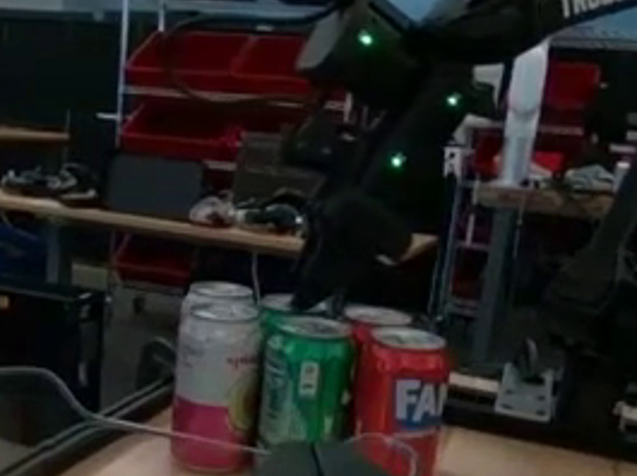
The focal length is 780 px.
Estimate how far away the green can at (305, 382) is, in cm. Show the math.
True size: about 6.0 cm
Edges: (264, 380), (348, 385)
Size in pixels = sqrt((348 - 264)^2 + (385 - 380)^2) = 84 px
Distance = focal length * true size / size in pixels = 780 * 6.0 / 84 = 55.7 cm
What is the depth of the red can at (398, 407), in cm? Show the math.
True size: about 5.8 cm
Edges: (358, 402), (441, 414)
Size in pixels = sqrt((441 - 358)^2 + (414 - 402)^2) = 84 px
Distance = focal length * true size / size in pixels = 780 * 5.8 / 84 = 53.9 cm
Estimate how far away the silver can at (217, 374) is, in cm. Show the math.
True size: about 12.4 cm
Edges: (212, 470), (221, 305)
Size in pixels = sqrt((221 - 212)^2 + (470 - 305)^2) = 165 px
Distance = focal length * true size / size in pixels = 780 * 12.4 / 165 = 58.6 cm
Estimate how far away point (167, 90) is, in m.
3.60
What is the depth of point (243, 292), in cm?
61.9
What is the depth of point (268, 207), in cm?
268.1
